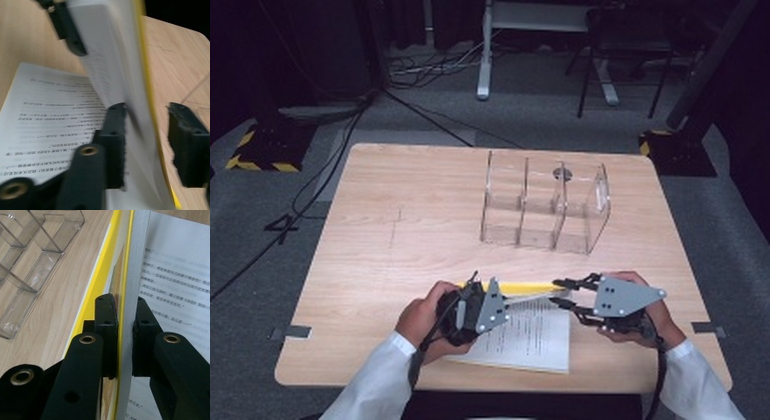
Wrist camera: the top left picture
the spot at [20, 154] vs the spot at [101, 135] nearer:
The spot at [101, 135].
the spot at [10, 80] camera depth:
0.27 metres.
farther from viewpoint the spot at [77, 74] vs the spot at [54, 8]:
The spot at [77, 74].
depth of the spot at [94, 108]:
0.28 metres.
